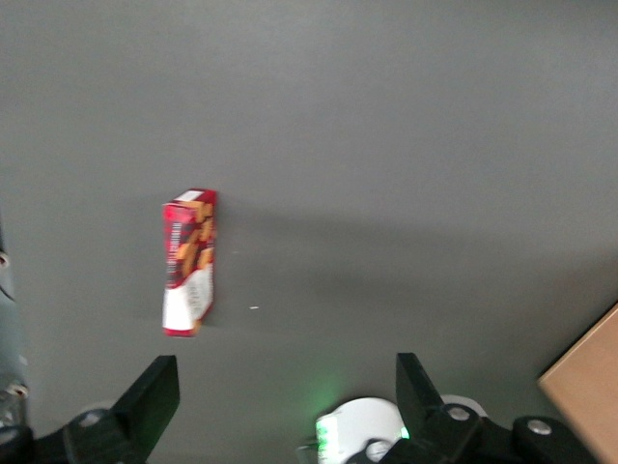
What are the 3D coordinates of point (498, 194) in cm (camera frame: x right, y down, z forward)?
(29.7, -6.7, 59.2)

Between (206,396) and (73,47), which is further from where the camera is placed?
(206,396)

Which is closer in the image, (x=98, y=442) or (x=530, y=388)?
(x=98, y=442)

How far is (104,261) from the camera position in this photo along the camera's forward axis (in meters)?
0.643

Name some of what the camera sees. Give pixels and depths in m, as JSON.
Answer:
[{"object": "box", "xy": [188, 261], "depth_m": 0.551}]

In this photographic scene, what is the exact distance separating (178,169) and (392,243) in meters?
0.365

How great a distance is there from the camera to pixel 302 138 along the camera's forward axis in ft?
1.867

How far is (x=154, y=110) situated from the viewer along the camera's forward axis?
559 mm

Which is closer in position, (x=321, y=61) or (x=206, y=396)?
(x=321, y=61)

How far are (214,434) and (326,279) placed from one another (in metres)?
0.420

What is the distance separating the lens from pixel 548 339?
2.221ft

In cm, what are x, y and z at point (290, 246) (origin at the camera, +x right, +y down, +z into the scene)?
(-3.6, 1.5, 62.8)

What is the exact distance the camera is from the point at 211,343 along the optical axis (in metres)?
0.696

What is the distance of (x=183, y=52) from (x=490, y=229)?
54.3 cm

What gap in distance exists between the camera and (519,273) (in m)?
0.636

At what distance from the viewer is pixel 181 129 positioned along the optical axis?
1.862 ft

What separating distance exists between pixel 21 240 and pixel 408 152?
25.92 inches

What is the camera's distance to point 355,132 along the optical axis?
0.564 m
